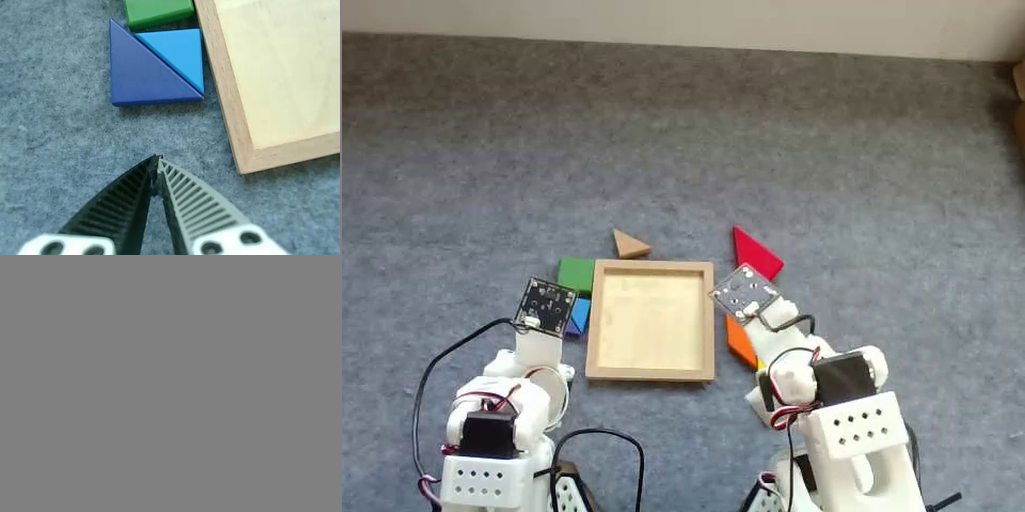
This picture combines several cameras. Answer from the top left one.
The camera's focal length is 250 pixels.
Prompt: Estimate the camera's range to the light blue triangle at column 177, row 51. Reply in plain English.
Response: From the viewpoint of this photo, the light blue triangle at column 177, row 51 is 12.5 cm away.

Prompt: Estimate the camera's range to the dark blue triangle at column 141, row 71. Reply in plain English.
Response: From the viewpoint of this photo, the dark blue triangle at column 141, row 71 is 12.7 cm away.

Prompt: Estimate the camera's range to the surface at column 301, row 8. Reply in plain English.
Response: From the viewpoint of this photo, the surface at column 301, row 8 is 12.6 cm away.

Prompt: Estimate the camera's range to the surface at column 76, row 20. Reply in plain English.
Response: From the viewpoint of this photo, the surface at column 76, row 20 is 14.3 cm away.

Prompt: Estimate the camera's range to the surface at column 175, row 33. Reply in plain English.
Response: From the viewpoint of this photo, the surface at column 175, row 33 is 12.6 cm away.

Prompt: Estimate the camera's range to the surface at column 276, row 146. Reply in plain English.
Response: From the viewpoint of this photo, the surface at column 276, row 146 is 11.7 cm away.

